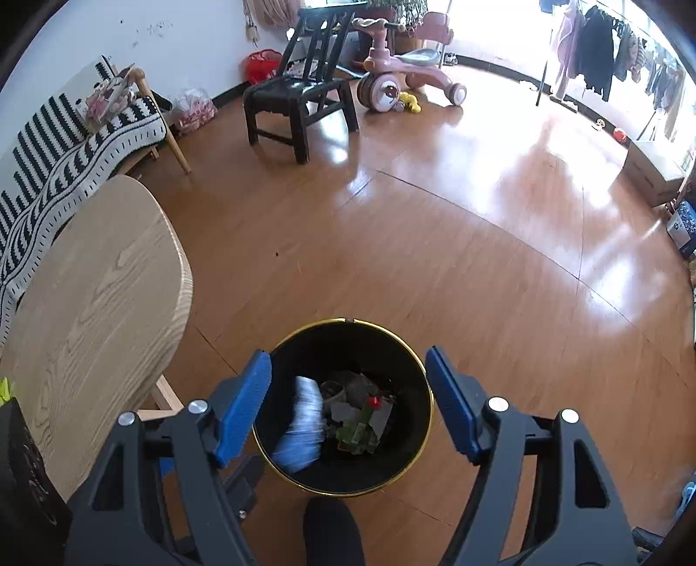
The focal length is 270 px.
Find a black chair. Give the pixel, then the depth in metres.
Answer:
(300,100), 0.781 metres

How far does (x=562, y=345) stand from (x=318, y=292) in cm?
68.1

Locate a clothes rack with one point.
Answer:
(609, 48)

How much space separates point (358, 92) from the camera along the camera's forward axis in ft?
3.572

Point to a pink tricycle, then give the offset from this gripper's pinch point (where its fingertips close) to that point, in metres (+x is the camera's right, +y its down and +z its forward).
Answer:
[419,71], offset (0.366, -1.153, 0.902)

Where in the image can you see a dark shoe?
[333,531]

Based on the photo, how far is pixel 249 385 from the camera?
0.088 meters

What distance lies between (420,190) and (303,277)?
490mm

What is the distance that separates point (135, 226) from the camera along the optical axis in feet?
0.819

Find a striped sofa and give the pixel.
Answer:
(65, 144)

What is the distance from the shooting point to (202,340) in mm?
643

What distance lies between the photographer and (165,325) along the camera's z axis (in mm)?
181

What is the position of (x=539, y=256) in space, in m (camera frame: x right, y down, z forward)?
(0.595, -0.090, 0.680)

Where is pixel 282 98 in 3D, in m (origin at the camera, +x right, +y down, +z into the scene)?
(-0.251, -0.699, 0.802)

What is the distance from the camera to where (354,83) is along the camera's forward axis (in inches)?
57.84

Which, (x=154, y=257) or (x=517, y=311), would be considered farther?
(x=517, y=311)

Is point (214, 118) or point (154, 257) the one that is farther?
point (214, 118)

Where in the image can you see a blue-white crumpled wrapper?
[302, 425]

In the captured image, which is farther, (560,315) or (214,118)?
(214,118)

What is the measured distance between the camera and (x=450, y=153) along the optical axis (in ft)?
3.132

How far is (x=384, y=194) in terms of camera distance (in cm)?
84.4

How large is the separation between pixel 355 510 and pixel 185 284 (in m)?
0.547

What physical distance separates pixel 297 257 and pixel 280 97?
640 mm
